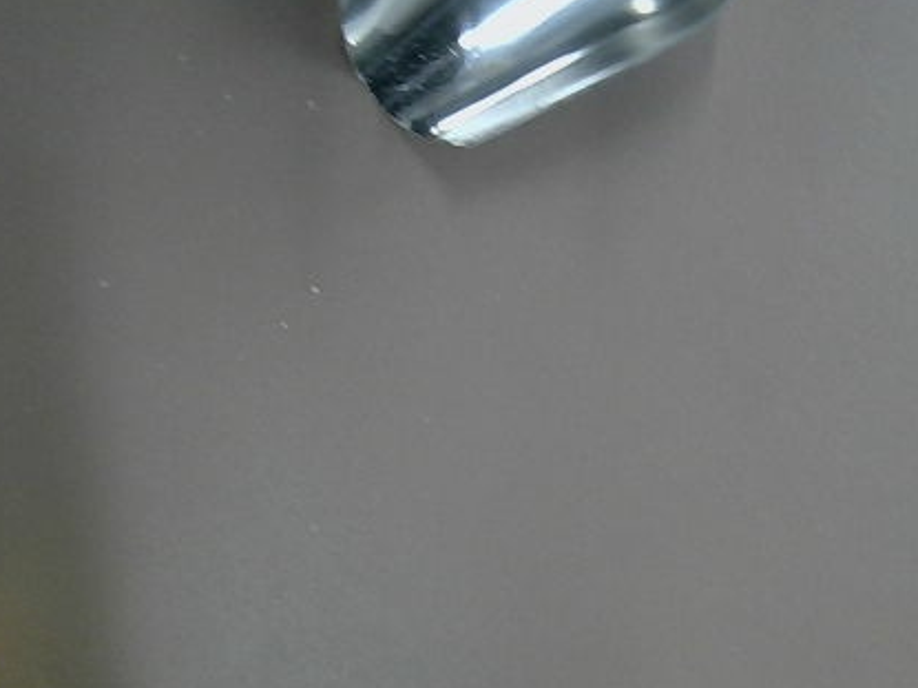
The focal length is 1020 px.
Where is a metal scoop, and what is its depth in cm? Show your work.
Pixel: (487, 9)
Edge pixels: (341, 23), (700, 23)
Apparent size = 700 - 341 = 359 px
Actual size ~ 11.8 cm
Distance = focal length * actual size / apparent size = 1020 * 11.8 / 359 = 33.5 cm
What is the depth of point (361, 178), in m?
0.347
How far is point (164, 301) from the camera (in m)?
0.343
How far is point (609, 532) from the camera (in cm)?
38.6
